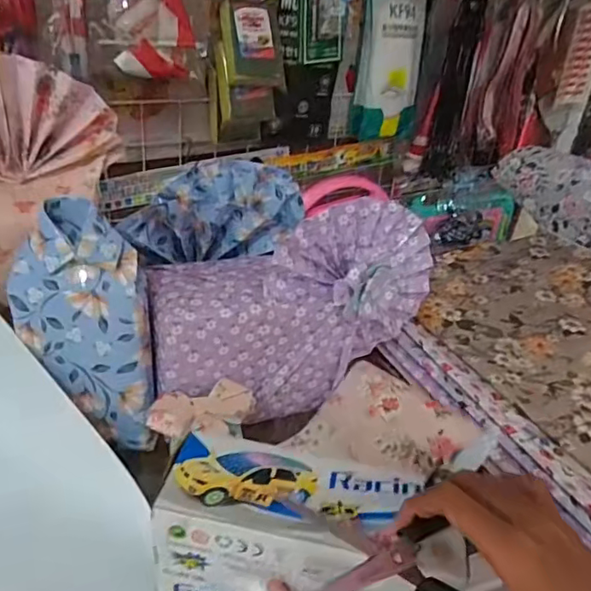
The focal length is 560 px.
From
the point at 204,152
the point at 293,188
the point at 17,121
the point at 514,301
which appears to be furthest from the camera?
the point at 204,152

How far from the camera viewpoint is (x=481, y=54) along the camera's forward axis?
2.997 ft

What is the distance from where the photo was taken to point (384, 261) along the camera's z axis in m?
0.498

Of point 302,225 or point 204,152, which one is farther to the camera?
point 204,152

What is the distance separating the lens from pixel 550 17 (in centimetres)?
94.0

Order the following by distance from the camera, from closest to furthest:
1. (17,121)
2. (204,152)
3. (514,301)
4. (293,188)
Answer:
(17,121)
(293,188)
(514,301)
(204,152)

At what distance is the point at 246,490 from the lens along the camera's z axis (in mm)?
363

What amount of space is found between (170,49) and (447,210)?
2.109 feet

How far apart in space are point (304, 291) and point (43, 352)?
224mm

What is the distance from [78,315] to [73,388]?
0.065 metres

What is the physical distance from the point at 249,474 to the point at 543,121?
3.058ft

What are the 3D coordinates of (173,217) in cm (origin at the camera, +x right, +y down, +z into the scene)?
(-11.3, -7.2, 51.4)

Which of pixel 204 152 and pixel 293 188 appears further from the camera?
pixel 204 152

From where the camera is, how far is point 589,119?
1555 millimetres

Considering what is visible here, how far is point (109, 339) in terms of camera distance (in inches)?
17.60

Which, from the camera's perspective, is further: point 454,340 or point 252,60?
point 252,60

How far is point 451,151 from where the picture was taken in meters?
0.984

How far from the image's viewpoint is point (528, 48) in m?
0.952

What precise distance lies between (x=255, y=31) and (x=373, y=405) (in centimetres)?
50.2

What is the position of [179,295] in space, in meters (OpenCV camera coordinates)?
(-0.099, 0.000, 0.476)

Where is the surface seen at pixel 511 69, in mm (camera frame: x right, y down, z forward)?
(365, -383, 966)

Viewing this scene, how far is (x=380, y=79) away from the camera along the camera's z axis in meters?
0.888

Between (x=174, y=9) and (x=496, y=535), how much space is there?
2.175 ft
